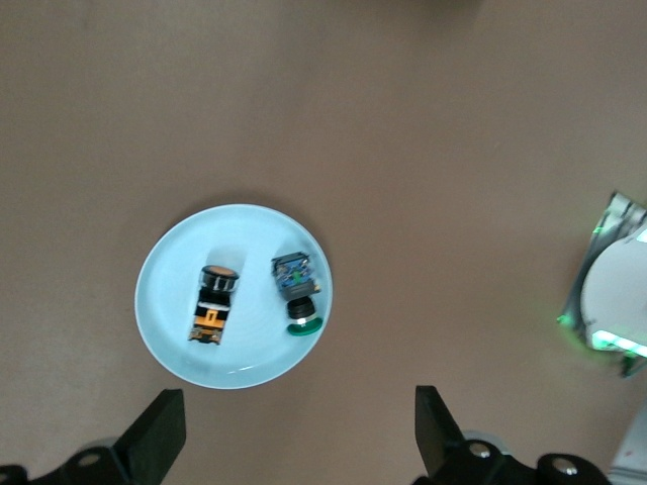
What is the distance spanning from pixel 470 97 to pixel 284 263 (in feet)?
0.907

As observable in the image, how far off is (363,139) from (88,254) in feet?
0.920

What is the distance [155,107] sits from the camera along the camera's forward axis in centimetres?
33.8

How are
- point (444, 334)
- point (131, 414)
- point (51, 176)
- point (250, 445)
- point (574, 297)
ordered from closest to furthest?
point (51, 176), point (131, 414), point (250, 445), point (444, 334), point (574, 297)

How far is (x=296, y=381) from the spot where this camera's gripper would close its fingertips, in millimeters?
281

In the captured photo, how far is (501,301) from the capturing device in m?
0.502

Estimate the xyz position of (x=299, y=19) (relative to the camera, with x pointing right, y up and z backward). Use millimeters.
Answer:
(-25, 211, -362)

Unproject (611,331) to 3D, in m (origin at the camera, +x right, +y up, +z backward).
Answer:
(0.377, -0.113, -0.514)

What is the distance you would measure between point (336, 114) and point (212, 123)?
0.120 metres

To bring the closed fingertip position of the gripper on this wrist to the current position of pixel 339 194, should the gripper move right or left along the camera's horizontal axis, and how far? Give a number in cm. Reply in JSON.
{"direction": "right", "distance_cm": 2.3}

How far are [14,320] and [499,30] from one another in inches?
22.00

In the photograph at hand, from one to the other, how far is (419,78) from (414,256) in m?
0.192

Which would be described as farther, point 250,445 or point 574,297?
point 574,297

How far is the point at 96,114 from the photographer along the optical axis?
1.067 ft

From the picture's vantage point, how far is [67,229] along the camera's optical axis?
13.16 inches

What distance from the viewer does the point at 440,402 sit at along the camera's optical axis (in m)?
0.134

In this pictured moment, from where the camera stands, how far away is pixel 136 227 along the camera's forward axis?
0.351m

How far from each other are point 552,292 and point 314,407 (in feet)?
1.155

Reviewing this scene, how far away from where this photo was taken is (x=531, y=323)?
0.526 m

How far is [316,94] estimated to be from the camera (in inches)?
14.94

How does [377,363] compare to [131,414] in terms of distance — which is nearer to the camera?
[131,414]

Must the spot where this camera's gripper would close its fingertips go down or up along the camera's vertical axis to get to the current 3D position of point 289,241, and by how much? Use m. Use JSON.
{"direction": "up", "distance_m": 0.067}

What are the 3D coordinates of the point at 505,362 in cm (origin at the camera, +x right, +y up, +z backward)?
(24.1, -15.5, -52.4)

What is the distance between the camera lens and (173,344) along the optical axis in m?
0.376

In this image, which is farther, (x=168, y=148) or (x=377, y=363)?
(x=377, y=363)

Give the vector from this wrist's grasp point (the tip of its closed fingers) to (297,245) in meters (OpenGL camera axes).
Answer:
(-0.019, 0.064, -0.232)

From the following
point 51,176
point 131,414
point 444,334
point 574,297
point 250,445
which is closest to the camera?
point 51,176
